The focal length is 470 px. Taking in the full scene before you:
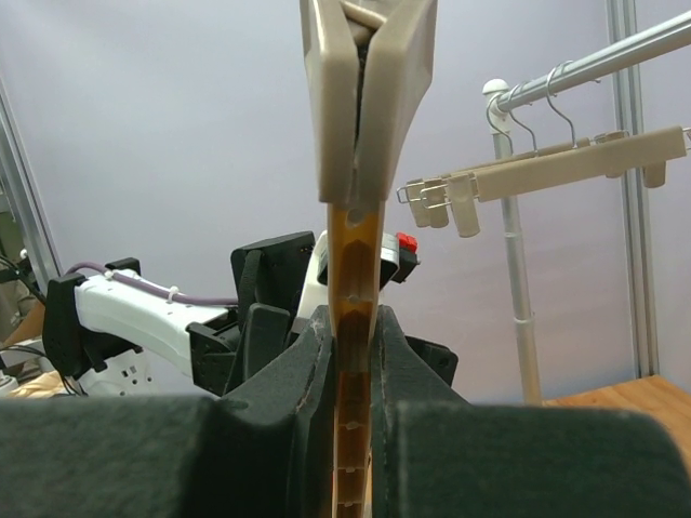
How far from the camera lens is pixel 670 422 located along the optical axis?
714 mm

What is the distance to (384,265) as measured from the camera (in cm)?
28.0

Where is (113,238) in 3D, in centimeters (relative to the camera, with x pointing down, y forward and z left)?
(-3.5, 80.7, 38.9)

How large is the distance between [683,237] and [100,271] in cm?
84.0

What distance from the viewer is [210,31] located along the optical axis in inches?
29.34

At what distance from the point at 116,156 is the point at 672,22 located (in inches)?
30.25

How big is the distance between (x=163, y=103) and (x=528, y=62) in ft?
1.990

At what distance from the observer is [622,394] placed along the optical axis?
81.7cm

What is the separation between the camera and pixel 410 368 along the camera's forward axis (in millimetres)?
92

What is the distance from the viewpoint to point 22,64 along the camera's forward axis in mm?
753

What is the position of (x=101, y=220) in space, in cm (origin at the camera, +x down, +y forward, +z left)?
(-6.5, 80.1, 40.5)

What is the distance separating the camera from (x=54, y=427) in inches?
1.34

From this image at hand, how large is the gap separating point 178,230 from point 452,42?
21.86 inches

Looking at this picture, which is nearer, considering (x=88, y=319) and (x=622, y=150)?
(x=622, y=150)

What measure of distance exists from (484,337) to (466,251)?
171 mm

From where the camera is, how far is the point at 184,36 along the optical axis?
746mm

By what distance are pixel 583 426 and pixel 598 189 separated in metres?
0.904

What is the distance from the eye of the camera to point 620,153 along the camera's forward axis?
39.8cm

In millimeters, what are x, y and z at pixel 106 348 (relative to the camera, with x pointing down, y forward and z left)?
(100, 537, 266)

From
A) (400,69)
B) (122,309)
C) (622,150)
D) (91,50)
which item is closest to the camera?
(400,69)

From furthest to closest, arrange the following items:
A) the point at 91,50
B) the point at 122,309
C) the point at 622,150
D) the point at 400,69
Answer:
the point at 91,50 → the point at 122,309 → the point at 622,150 → the point at 400,69

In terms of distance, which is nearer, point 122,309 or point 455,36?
point 122,309
